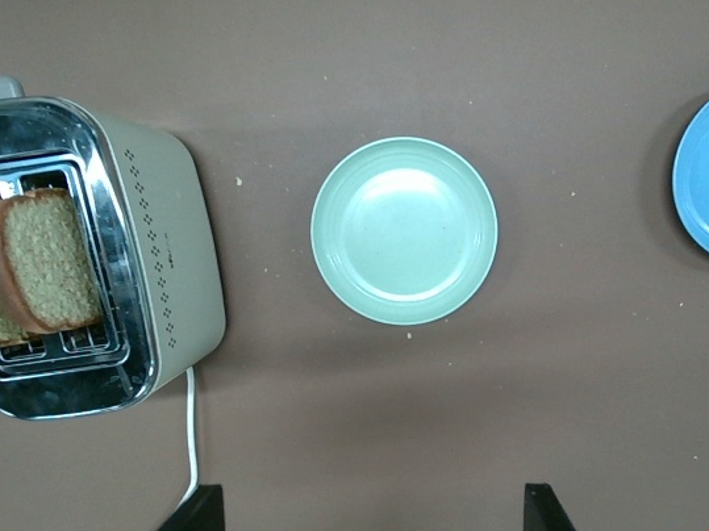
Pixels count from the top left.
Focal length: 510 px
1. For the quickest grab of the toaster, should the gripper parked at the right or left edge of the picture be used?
left
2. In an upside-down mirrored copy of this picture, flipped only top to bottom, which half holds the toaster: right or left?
left
